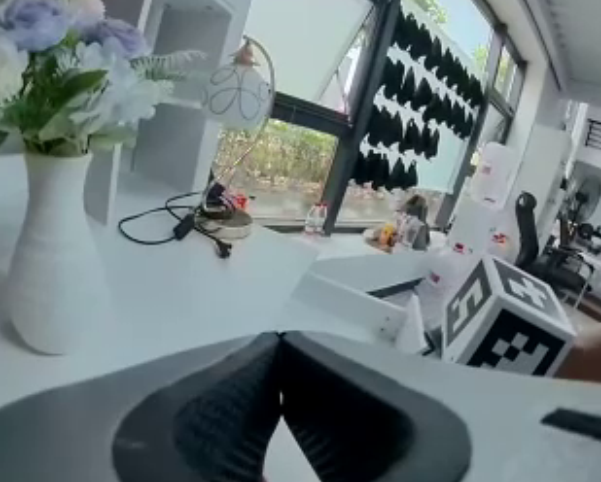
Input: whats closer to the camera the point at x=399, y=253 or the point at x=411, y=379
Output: The point at x=411, y=379.
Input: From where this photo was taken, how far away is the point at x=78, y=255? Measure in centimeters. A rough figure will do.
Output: About 23 cm.
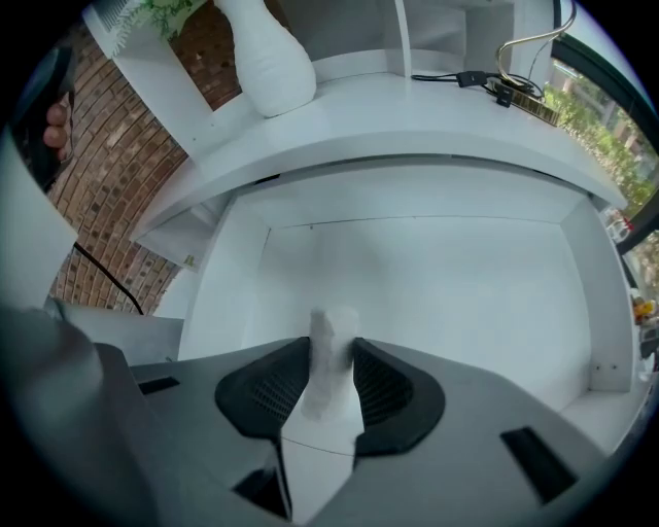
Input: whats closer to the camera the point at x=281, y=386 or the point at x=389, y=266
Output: The point at x=281, y=386.
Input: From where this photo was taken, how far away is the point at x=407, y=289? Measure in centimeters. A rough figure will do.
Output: About 16 cm.
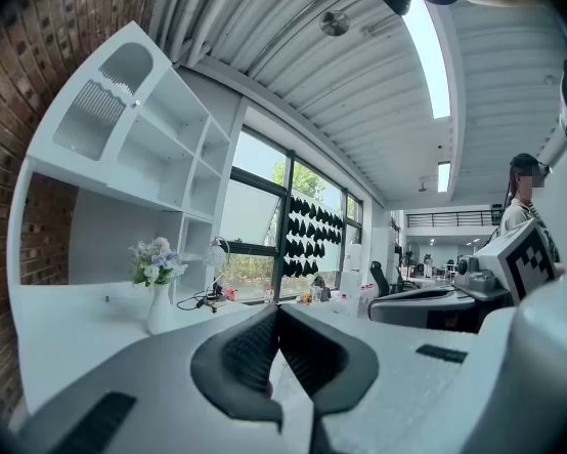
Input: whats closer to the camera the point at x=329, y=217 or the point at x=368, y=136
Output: The point at x=368, y=136.
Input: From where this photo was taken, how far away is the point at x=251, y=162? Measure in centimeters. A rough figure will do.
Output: About 191 cm.
